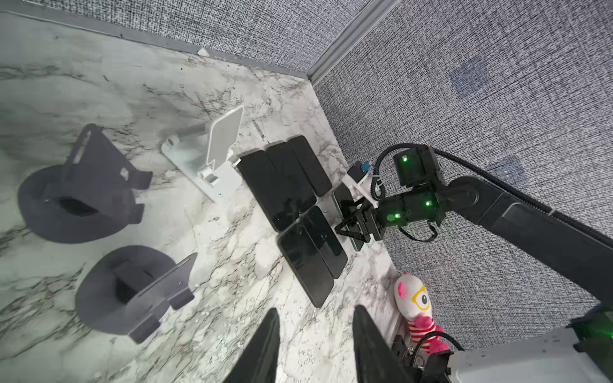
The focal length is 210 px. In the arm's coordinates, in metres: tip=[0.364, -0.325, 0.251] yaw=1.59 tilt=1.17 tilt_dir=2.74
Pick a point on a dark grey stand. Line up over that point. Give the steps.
Dark grey stand: pixel (131, 288)
Spot straight below the gripper: (163, 329)
Offset right in the image ≈ -0.046 m
Offset up in the image ≈ 0.032 m
Image right, in the arm's axes = (cos(yaw), sin(yaw)) = (cos(1.59), sin(1.59)) = (-0.019, 1.000)
Image up, in the arm's axes = (-sin(yaw), cos(yaw)) = (-1.000, -0.019)
Move = offset right × image right + offset up × image up = -0.046 × (-0.019, 1.000) + 0.032 × (-1.000, -0.019) = (-0.031, -0.047) m
Goal = tip + move = (0.364, -0.325) + (-0.031, -0.047) = (0.333, -0.372) m
Distance to move = √((-0.031)² + (-0.047)²) = 0.056 m
Already lined up (within 0.02 m)? 0.056 ≥ 0.02, so no
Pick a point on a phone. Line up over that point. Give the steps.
Phone: pixel (260, 174)
Spot straight below the gripper: (163, 329)
Offset right in the image ≈ 0.085 m
Offset up in the image ≈ 0.236 m
Image right, in the arm's axes = (cos(yaw), sin(yaw)) = (cos(1.59), sin(1.59)) = (-0.019, 1.000)
Image up, in the arm's axes = (-sin(yaw), cos(yaw)) = (-1.000, -0.019)
Move = offset right × image right + offset up × image up = 0.085 × (-0.019, 1.000) + 0.236 × (-1.000, -0.019) = (-0.238, 0.081) m
Goal = tip + move = (0.364, -0.325) + (-0.238, 0.081) = (0.126, -0.244) m
Distance to move = √((-0.238)² + 0.081²) = 0.251 m
Already lined up (within 0.02 m)? 0.251 ≥ 0.02, so no
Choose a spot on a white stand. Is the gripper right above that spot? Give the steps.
White stand: pixel (209, 145)
Spot straight below the gripper: (163, 329)
Offset right in the image ≈ -0.030 m (measured parallel to the ground, though from here the point appears right of the landing spot)
Offset up in the image ≈ 0.178 m
Image right, in the arm's axes = (cos(yaw), sin(yaw)) = (cos(1.59), sin(1.59)) = (-0.019, 1.000)
Image up, in the arm's axes = (-sin(yaw), cos(yaw)) = (-1.000, -0.019)
Move = offset right × image right + offset up × image up = -0.030 × (-0.019, 1.000) + 0.178 × (-1.000, -0.019) = (-0.177, -0.033) m
Goal = tip + move = (0.364, -0.325) + (-0.177, -0.033) = (0.187, -0.358) m
Distance to move = √((-0.177)² + (-0.033)²) = 0.180 m
Lined up (within 0.02 m)? 0.180 ≥ 0.02, so no
